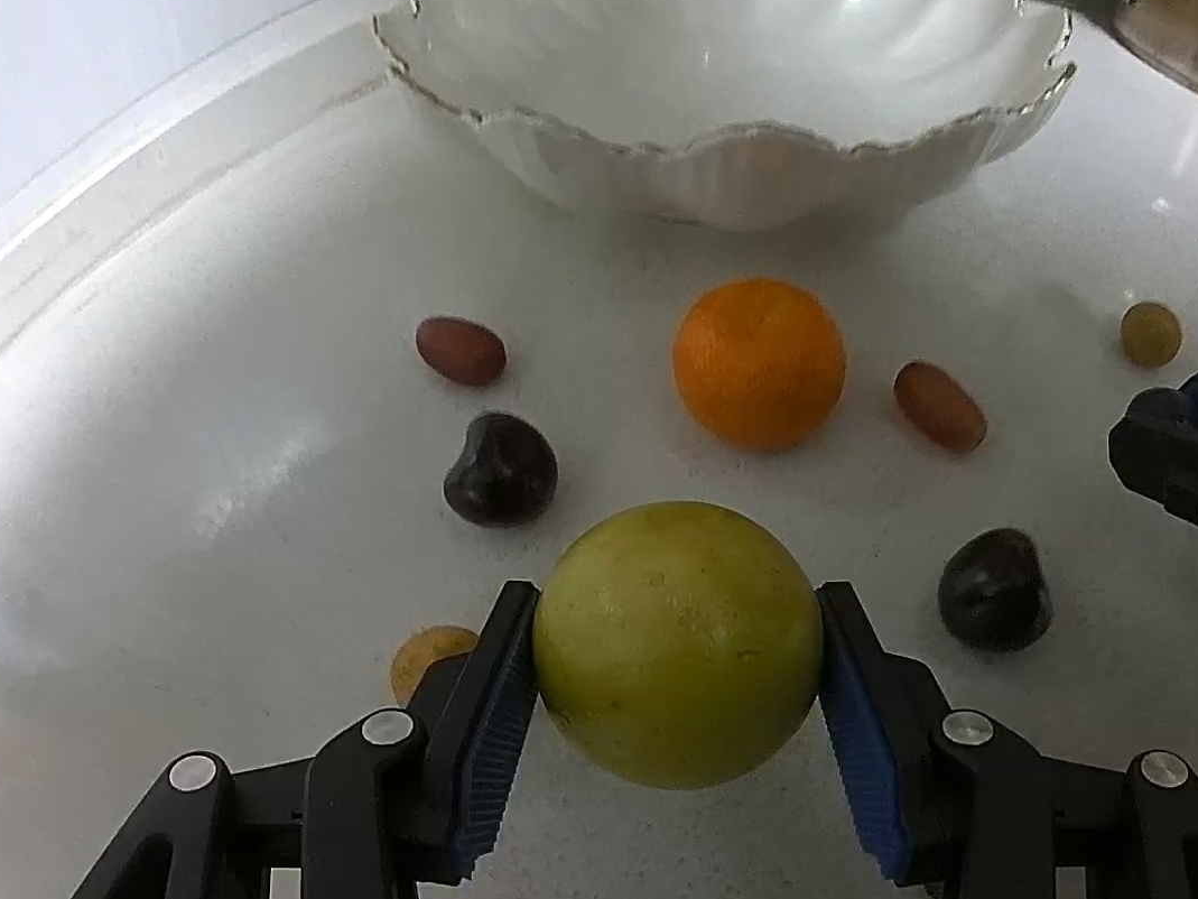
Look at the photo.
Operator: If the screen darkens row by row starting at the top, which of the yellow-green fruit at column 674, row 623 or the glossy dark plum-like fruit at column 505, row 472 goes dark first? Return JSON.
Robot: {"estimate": "the glossy dark plum-like fruit"}
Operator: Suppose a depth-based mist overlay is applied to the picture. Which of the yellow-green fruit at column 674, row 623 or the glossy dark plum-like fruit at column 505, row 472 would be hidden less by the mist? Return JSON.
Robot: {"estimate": "the yellow-green fruit"}
